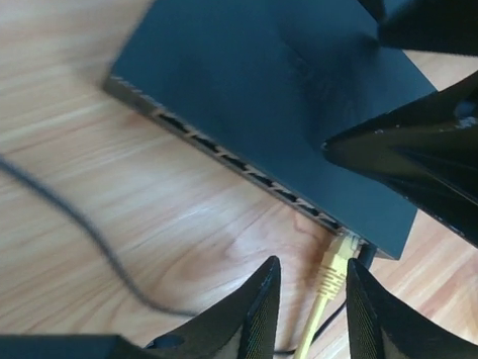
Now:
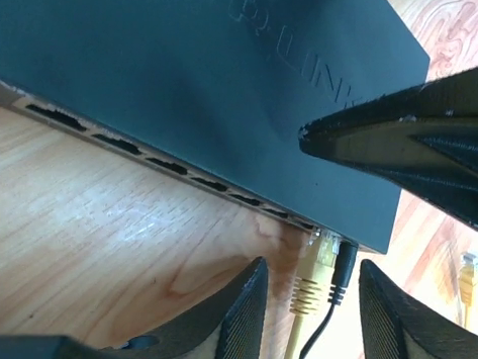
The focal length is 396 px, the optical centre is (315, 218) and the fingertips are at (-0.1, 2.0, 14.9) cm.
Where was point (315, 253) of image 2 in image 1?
[338, 247]
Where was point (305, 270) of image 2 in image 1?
[328, 260]
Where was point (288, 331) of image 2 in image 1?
[310, 308]
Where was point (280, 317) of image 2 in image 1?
[307, 297]
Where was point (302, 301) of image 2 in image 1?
[323, 284]
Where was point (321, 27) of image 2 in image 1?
[354, 80]
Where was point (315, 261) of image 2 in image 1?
[336, 253]
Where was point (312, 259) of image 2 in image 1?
[334, 251]
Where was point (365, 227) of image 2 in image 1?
[382, 233]
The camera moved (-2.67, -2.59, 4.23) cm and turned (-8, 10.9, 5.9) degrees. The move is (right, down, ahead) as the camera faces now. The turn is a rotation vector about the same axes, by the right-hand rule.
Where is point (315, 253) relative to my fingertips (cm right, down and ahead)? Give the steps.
Same point in image 1: (338, 247)
Lens distortion: small
Without the rotation = (338, 247) rotated by (8, -10.9, -5.9) degrees = (262, 193)
Disparity in y = 193 − 253 = -60 px
Pixels from centre = 193 − 218 = -25 px
Depth = (focal length × move down − pixels from centre × move ahead) ÷ disparity = (396 × (-2.59) − (-25) × 4.23) ÷ (-60) = (-1025.64 − (-105.75)) ÷ (-60) = -919.89 ÷ (-60) = 15.3 cm
Right of the camera = (x − centre x) × depth ÷ focal length = (315 − 315) × 15.3 ÷ 396 = 0.0 cm
Down from the camera = (y − centre y) × depth ÷ focal length = (253 − 218) × 15.3 ÷ 396 = 1.4 cm
Offset = (right, down, depth) − fingertips = (0.0, 1.4, 15.3) − (-0.1, 2.0, 14.9) = (0.1, -0.6, 0.4) cm
Between the fingers? maybe
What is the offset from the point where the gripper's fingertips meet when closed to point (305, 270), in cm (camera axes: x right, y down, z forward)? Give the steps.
Same point in image 1: (328, 260)
Lens distortion: small
Without the rotation = (328, 260) rotated by (8, -10.9, -5.9) degrees = (254, 207)
Disparity in y = 207 − 270 = -63 px
Pixels from centre = 207 − 218 = -11 px
Depth = (focal length × move down − pixels from centre × move ahead) ÷ disparity = (396 × (-2.59) − (-11) × 4.23) ÷ (-63) = (-1025.64 − (-46.53)) ÷ (-63) = -979.11 ÷ (-63) = 15.5 cm
Right of the camera = (x − centre x) × depth ÷ focal length = (305 − 315) × 15.5 ÷ 396 = -0.4 cm
Down from the camera = (y − centre y) × depth ÷ focal length = (270 − 218) × 15.5 ÷ 396 = 2.0 cm
Offset = (right, down, depth) − fingertips = (-0.4, 2.0, 15.5) − (-0.1, 2.0, 14.9) = (-0.3, 0.0, 0.6) cm
Between the fingers? yes
